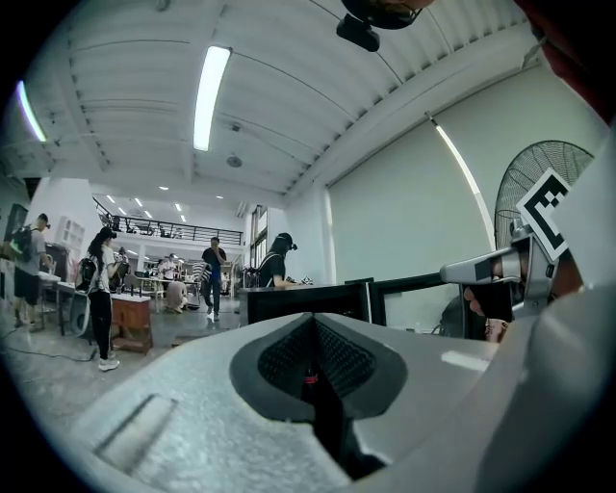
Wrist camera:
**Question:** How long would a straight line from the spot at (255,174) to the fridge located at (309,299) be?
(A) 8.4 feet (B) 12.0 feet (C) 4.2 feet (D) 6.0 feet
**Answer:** A

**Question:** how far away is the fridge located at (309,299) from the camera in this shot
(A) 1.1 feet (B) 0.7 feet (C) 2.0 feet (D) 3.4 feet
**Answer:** A

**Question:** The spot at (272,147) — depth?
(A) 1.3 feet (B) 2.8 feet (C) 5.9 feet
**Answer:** C

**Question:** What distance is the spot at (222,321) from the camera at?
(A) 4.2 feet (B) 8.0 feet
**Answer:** B

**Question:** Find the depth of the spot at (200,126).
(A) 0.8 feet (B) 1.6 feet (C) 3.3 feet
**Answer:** C

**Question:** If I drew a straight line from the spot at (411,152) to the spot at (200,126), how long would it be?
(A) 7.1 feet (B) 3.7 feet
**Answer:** A

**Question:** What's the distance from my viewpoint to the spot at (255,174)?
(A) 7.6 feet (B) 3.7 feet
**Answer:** A

